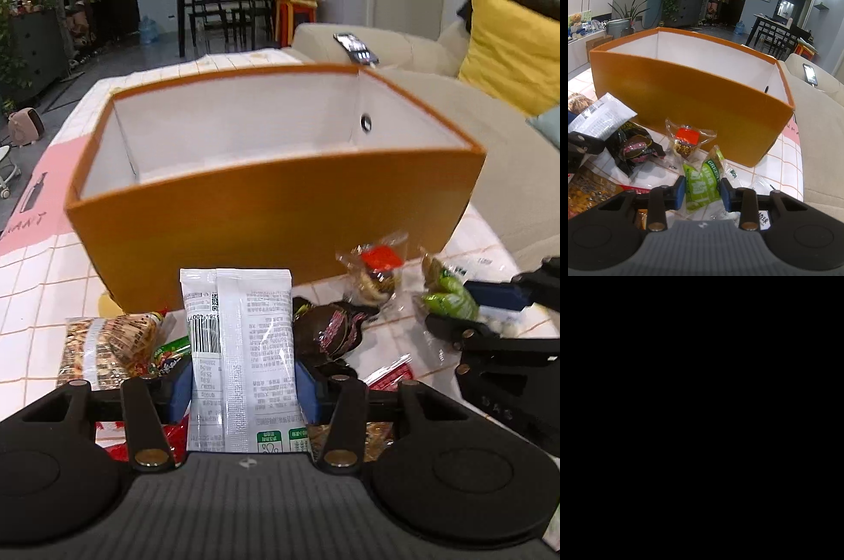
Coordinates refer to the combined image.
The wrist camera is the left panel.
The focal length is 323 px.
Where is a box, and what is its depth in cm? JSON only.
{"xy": [267, 223], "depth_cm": 19.5}
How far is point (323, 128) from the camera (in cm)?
36.3
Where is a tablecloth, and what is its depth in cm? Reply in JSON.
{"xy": [14, 276], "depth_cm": 27.9}
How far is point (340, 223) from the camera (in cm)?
20.8
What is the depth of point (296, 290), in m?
0.251
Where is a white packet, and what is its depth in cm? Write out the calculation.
Pixel: (241, 341)
Edges: (192, 362), (294, 357)
Apparent size = √((294 − 192)² + (362 − 357)²) = 102 px
True size ≈ 4.7 cm
Distance from the camera = focal length × true size ÷ apparent size = 323 × 4.7 ÷ 102 = 14.9 cm
